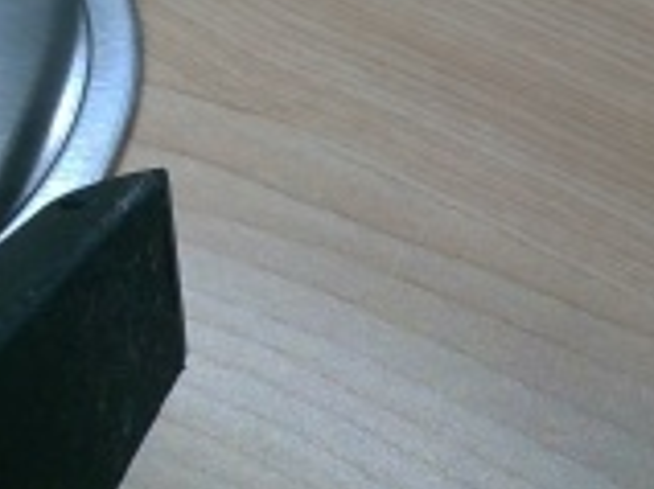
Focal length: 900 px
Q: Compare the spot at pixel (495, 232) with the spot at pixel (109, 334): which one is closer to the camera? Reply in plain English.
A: The spot at pixel (109, 334) is in front.
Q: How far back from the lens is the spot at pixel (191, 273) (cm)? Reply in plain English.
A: Estimated at 16.8 cm.
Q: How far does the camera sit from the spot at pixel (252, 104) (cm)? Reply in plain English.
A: It's about 18.4 cm away.
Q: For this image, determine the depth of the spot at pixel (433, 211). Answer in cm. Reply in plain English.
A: Roughly 16.7 cm from the viewpoint.
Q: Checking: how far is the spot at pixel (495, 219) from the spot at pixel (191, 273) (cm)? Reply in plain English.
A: Best guess: 5.6 cm.
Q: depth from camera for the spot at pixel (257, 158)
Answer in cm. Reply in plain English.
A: Its depth is about 17.8 cm.
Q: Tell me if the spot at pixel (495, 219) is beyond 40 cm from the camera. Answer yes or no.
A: No
